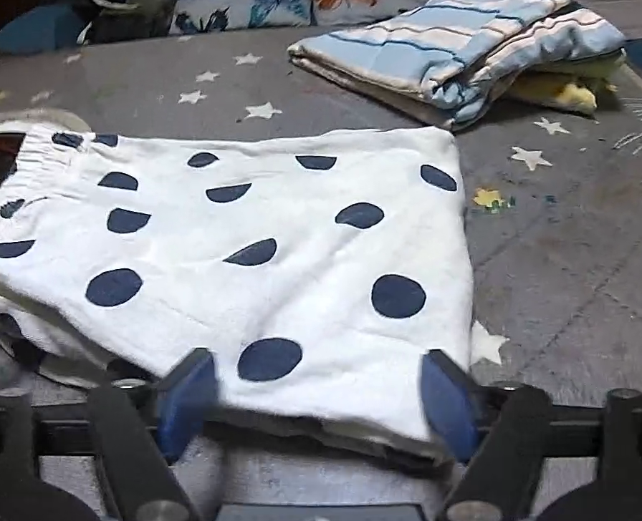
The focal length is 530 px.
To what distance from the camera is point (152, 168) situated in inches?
10.76

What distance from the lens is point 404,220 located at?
0.228m

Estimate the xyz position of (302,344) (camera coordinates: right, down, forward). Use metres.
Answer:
(-0.006, 0.028, 0.176)

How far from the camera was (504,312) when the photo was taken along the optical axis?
0.733ft

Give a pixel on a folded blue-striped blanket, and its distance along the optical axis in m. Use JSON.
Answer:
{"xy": [461, 51], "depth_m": 0.336}

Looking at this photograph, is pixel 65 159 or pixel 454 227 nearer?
pixel 454 227

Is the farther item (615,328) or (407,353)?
(615,328)

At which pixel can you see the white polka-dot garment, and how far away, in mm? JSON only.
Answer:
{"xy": [261, 251], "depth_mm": 208}

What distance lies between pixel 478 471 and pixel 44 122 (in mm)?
460

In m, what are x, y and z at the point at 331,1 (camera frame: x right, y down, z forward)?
(0.036, -0.860, 1.631)

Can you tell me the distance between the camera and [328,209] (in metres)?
0.236

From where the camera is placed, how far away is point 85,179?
0.837ft

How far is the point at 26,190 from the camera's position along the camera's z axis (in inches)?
9.60

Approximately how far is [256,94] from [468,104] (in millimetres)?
172

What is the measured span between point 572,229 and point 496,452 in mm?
224

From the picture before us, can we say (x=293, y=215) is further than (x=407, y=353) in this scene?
Yes

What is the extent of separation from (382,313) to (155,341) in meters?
0.079

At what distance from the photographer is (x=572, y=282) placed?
9.25 inches

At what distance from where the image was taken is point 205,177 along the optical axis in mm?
261
